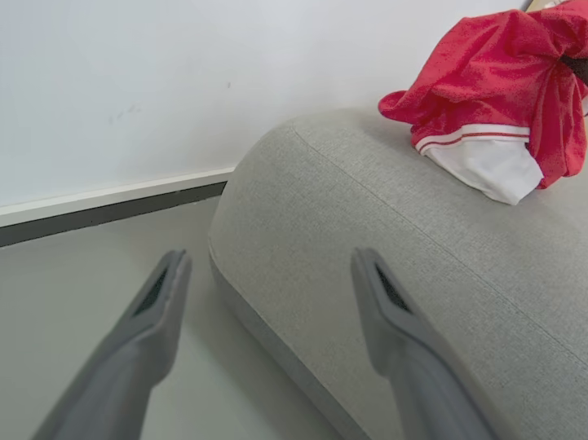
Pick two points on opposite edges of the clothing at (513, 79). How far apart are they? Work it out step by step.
Actual size ≈ 19.7 cm
Edge pixels: (457, 24), (585, 150)
Apparent size = √((585 - 457)² + (150 - 24)²) = 180 px
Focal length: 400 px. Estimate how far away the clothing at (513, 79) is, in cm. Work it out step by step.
Depth = focal length × actual size / apparent size = 400 × 19.7 / 180 = 43.8 cm
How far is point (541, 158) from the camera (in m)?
0.421
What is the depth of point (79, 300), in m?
0.568
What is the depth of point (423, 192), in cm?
42.1
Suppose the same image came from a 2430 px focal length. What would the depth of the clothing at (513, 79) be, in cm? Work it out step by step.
Depth = focal length × actual size / apparent size = 2430 × 19.7 / 180 = 265.9 cm
